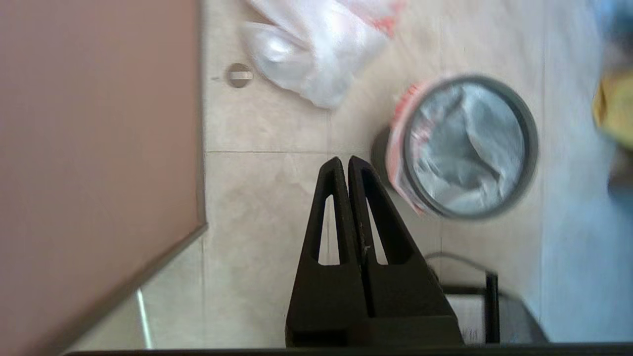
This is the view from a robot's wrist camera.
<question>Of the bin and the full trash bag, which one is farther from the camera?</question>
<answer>The full trash bag</answer>
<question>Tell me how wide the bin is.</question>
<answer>About 10.6 in</answer>
